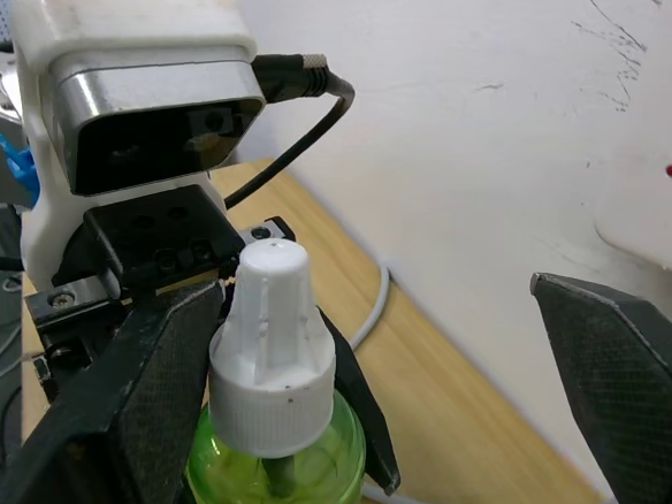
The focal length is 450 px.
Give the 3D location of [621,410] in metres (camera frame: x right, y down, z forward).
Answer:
(0.046, 0.026, 0.071)

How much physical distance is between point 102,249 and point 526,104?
0.23 meters

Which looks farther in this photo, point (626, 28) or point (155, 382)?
point (626, 28)

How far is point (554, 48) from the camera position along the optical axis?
226mm

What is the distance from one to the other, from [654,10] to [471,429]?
26.1cm

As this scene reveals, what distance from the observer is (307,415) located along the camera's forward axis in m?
0.09

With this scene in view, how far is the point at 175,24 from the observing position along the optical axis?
8.9cm

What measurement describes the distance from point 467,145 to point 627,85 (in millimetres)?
117

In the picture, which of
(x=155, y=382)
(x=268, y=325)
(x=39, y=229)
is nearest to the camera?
(x=155, y=382)

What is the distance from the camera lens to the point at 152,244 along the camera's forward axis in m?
0.12

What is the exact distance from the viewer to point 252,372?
0.09m

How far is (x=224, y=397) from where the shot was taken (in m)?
0.09

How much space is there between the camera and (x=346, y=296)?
0.41 meters

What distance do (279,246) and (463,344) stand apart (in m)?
0.31

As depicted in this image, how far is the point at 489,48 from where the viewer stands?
26.5 centimetres

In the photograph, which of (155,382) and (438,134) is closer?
(155,382)

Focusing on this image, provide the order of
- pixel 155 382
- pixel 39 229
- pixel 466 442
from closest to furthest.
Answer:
pixel 155 382, pixel 39 229, pixel 466 442

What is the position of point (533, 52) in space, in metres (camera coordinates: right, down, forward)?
(0.108, -0.109, 0.238)

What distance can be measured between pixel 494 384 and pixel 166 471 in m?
0.32

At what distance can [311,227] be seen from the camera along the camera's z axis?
19.57 inches

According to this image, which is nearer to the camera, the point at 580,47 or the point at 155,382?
the point at 155,382

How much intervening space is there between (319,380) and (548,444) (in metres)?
0.28

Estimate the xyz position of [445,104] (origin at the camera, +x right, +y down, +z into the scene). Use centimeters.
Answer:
(7.8, -10.5, 31.4)
